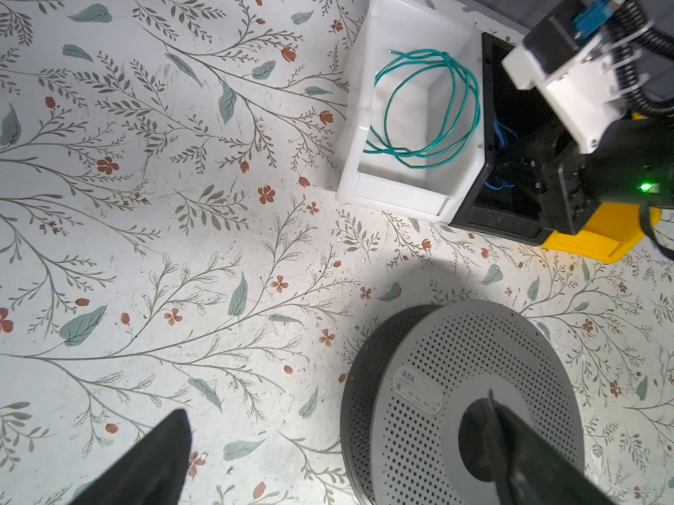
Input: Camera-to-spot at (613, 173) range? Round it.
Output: ~9 in
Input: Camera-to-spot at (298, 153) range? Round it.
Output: ~12 in
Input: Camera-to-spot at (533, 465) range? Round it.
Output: ~3 in
